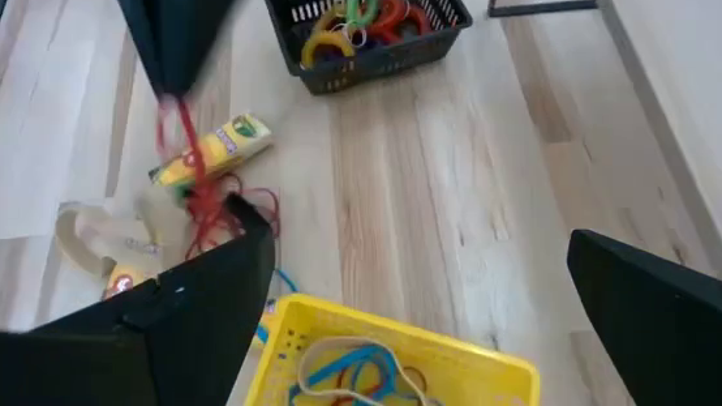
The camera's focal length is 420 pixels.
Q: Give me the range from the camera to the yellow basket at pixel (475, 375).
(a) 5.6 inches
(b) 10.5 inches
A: b
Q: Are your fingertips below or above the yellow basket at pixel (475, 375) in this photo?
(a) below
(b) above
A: b
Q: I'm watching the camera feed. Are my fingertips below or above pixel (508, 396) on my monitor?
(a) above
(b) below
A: a
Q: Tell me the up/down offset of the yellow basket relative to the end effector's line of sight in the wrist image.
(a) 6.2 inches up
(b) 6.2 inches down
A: b
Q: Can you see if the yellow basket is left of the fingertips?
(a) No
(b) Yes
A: a
